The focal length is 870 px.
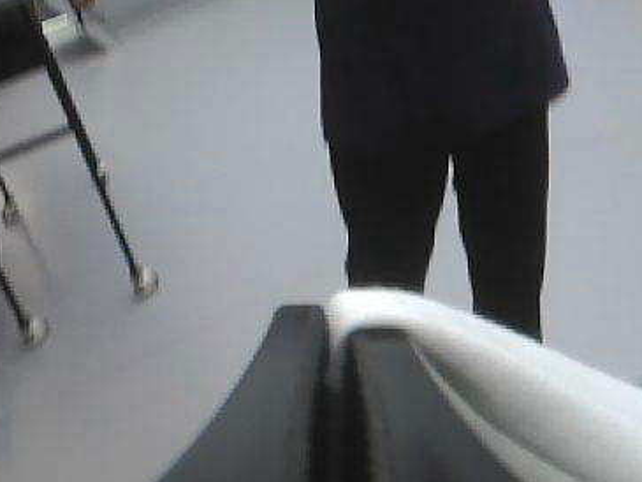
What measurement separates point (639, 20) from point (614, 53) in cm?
28.0

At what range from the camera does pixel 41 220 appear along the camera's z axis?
3.327 metres

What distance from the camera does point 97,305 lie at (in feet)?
9.039

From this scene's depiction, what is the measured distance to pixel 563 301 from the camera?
218.2 centimetres

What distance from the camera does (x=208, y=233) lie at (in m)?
2.925

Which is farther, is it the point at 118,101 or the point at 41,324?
the point at 118,101

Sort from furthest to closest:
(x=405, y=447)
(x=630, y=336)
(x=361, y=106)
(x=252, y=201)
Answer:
1. (x=252, y=201)
2. (x=630, y=336)
3. (x=361, y=106)
4. (x=405, y=447)

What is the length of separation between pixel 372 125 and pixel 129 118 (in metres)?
2.767

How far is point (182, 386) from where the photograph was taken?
234.1 cm

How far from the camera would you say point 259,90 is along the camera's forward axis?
3748 millimetres

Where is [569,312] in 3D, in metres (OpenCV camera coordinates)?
(0.602, 0.170, 2.148)

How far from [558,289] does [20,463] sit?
141.5cm

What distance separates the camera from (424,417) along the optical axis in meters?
0.089

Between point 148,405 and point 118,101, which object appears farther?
point 118,101

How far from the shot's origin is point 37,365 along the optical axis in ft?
8.505

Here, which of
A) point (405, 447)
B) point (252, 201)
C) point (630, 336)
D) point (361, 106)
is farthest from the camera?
point (252, 201)

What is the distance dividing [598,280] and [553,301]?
0.431 ft

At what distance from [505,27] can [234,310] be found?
149.9cm

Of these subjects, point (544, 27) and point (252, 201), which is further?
point (252, 201)

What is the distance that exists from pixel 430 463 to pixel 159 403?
230.8 centimetres

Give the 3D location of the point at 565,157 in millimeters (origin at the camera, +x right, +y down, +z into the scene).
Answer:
(759, -259, 2682)

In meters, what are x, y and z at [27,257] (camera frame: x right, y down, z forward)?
(-1.035, 0.054, 3.124)

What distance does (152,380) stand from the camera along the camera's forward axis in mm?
2395
